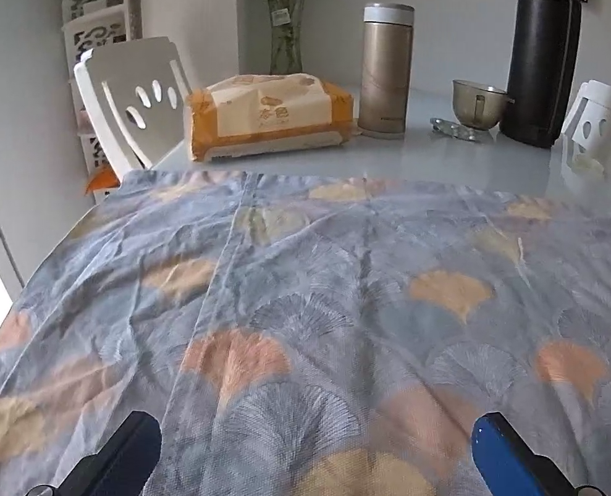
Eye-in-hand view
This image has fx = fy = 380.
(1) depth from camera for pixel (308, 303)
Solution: around 214 mm
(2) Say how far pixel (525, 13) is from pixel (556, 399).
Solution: around 640 mm
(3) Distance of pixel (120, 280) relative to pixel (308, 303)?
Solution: around 127 mm
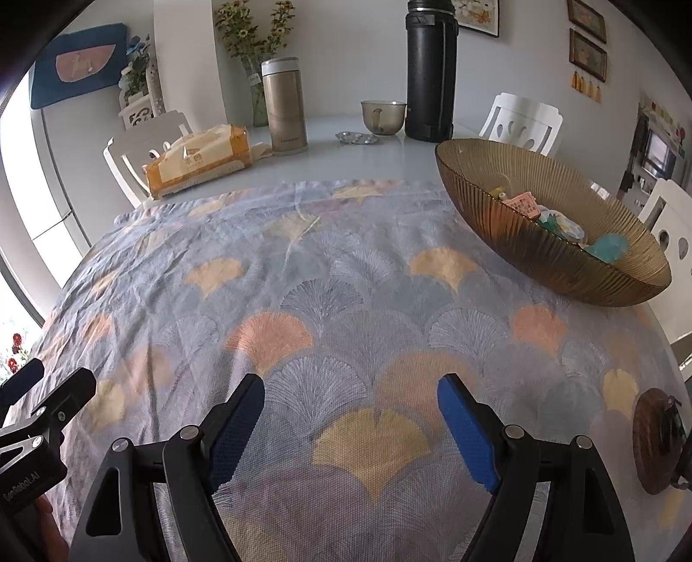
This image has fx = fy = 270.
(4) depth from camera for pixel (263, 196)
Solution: around 295 mm
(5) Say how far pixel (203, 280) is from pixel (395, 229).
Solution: around 175 mm
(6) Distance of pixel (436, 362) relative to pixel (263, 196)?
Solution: around 272 mm
